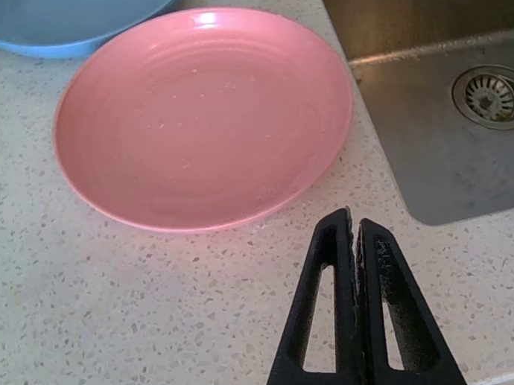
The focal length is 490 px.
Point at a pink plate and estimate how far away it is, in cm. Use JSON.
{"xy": [206, 110], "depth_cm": 37.2}
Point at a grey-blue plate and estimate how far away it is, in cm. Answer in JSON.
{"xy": [48, 16], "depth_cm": 43.9}
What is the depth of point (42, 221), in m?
0.33
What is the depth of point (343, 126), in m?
0.33
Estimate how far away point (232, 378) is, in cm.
27.0
